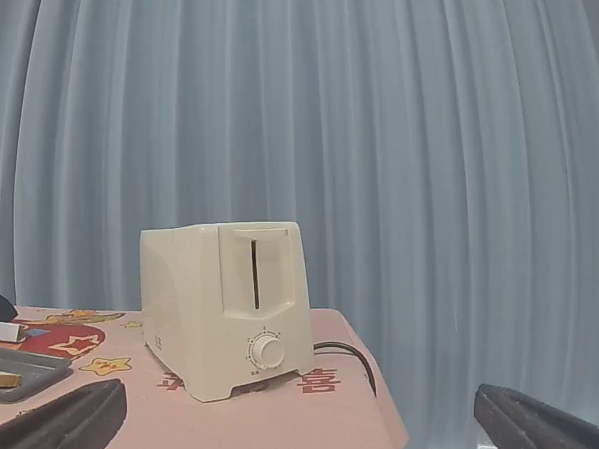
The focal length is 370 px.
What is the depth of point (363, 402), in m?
0.303
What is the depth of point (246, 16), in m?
1.240
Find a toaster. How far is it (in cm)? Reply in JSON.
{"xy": [229, 308], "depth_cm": 33.2}
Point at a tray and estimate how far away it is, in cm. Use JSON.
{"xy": [23, 364], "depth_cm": 34.9}
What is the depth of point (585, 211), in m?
1.181
